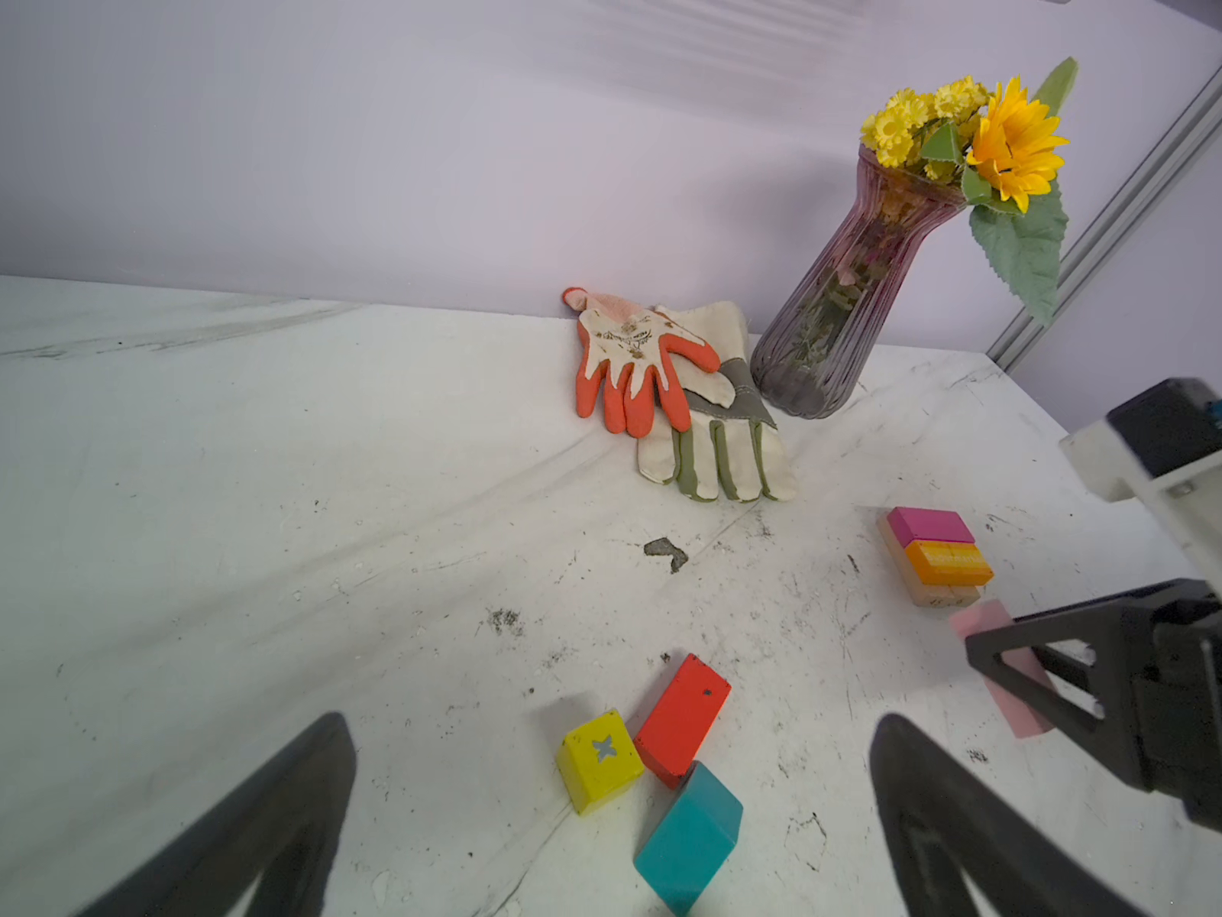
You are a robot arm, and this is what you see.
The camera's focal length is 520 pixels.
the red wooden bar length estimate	61 millimeters
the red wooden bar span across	30 millimeters
